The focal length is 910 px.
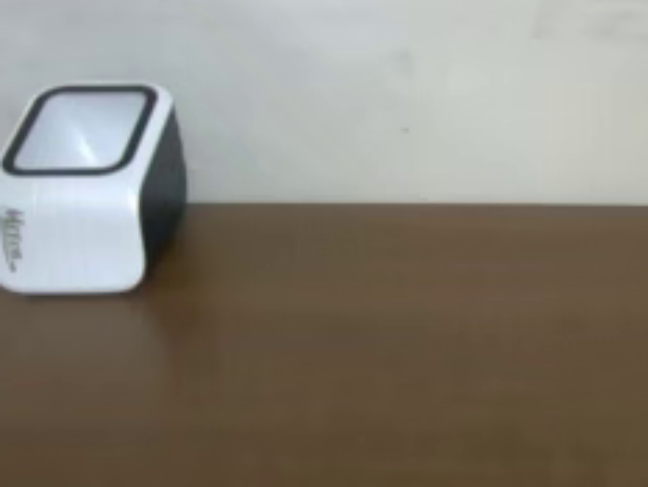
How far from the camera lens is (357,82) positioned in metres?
0.611

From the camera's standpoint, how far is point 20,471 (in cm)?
41.3

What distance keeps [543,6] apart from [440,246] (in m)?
0.163

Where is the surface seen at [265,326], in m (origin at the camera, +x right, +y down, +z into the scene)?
(-0.029, 0.045, 0.501)

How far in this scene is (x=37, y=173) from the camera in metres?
0.552

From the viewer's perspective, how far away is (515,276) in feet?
1.717

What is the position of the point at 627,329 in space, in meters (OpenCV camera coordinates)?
(0.159, 0.045, 0.457)

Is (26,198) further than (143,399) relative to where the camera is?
Yes

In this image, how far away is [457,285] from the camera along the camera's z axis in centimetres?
52.0

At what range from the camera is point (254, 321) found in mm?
509

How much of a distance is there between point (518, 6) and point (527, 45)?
2.5 cm

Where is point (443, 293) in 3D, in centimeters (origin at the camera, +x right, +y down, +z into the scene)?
(6.9, 2.8, 51.5)

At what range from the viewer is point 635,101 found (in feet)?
1.868

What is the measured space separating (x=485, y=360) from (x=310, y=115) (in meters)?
0.247

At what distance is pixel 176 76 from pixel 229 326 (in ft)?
0.684

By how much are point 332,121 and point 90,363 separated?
23.3 cm

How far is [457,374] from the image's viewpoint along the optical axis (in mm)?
438

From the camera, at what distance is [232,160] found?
65.6cm

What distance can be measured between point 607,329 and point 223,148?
0.308 metres
